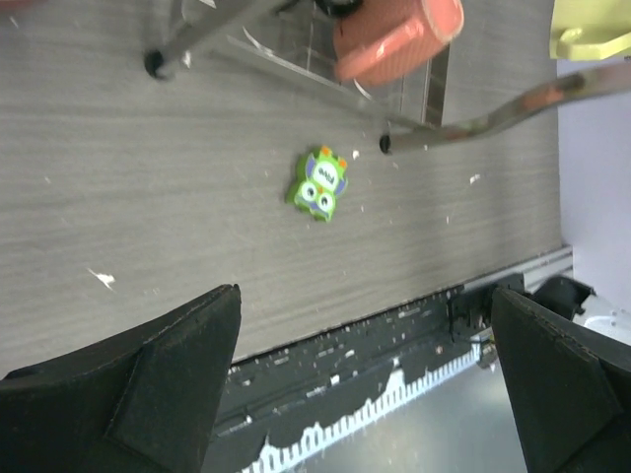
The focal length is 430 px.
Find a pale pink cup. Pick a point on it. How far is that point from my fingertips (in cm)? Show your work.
Where the fingertips would meet: pixel (364, 290), depth ≈ 14.9 cm
Pale pink cup: pixel (396, 32), depth ≈ 34.5 cm
Forward = object depth - fingertip depth = 34.5 - 14.9 = 19.6 cm
Right of the fingertips ≈ 2.3 cm
Down from the fingertips ≈ -18.6 cm
Total distance = sqrt(forward^2 + right^2 + down^2) = sqrt(19.6^2 + 2.3^2 + (-18.6)^2) = 27.1 cm
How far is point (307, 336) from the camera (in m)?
0.462
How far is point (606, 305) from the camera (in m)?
0.550
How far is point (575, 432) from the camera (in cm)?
8.7
